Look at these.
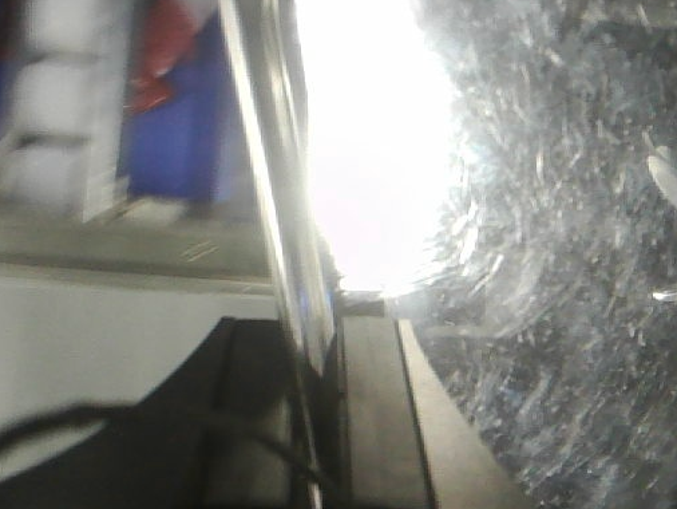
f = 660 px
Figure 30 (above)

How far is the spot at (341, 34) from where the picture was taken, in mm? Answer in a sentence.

It's about 209 mm away.

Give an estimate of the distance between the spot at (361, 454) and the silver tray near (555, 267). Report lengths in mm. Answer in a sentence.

I get 183 mm.

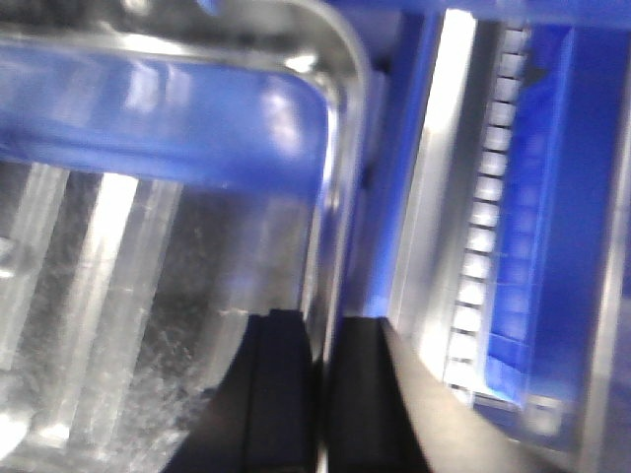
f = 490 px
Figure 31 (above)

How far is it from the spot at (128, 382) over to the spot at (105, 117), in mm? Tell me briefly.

Straight line: 142 mm.

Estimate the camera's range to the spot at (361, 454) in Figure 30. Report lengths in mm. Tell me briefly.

81 mm from the camera.

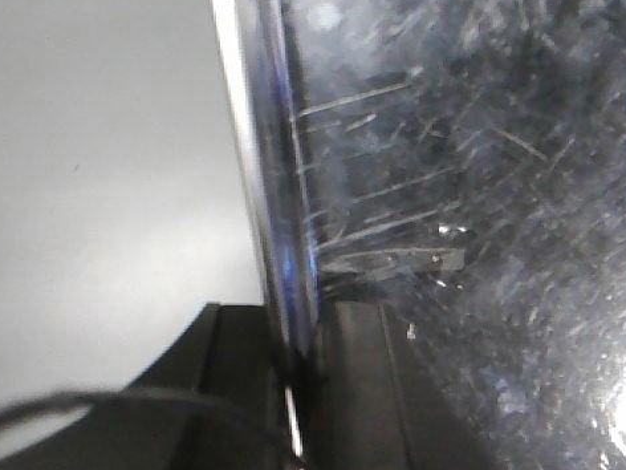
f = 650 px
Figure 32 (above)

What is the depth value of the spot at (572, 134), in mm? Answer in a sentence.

I'd estimate 142 mm.

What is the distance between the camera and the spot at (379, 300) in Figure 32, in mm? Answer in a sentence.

It's about 142 mm away.

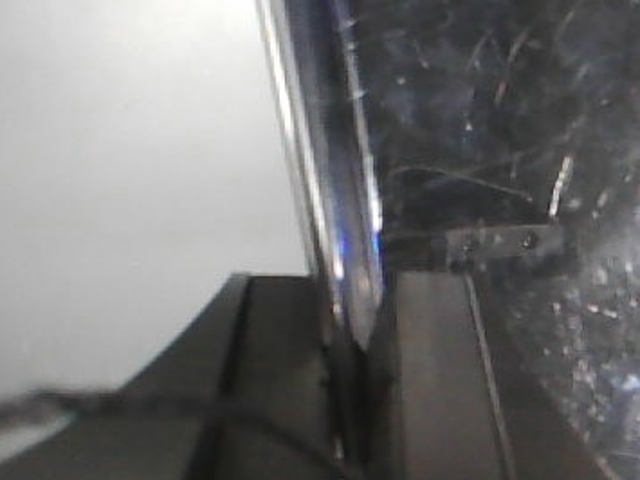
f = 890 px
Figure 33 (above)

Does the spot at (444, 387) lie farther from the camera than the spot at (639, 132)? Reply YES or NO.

NO

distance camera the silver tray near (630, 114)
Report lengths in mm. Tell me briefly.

Roughly 164 mm from the viewpoint.

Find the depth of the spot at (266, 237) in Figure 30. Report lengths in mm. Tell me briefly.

About 114 mm from the camera.

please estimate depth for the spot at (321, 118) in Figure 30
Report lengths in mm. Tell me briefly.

Close to 220 mm.

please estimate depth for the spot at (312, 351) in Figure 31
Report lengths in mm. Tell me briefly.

Somewhere near 108 mm.

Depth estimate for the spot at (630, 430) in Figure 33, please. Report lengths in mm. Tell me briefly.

Around 172 mm.

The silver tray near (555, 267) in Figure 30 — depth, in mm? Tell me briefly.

About 246 mm from the camera.

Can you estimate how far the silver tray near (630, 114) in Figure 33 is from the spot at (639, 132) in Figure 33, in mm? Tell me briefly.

Just about 4 mm.

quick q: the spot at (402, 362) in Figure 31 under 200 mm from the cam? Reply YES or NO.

YES

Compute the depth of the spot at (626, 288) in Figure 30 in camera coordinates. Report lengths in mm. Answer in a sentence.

I'd estimate 250 mm.

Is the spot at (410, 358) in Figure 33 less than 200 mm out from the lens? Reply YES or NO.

YES

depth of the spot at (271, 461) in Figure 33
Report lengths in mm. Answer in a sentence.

I'd say 85 mm.

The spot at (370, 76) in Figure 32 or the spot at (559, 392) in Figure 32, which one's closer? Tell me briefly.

Looks like the spot at (370, 76) in Figure 32.

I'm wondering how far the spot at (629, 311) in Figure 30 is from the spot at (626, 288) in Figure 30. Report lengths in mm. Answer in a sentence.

They're about 9 mm apart.

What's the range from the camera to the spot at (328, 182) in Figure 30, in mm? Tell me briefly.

Close to 224 mm.

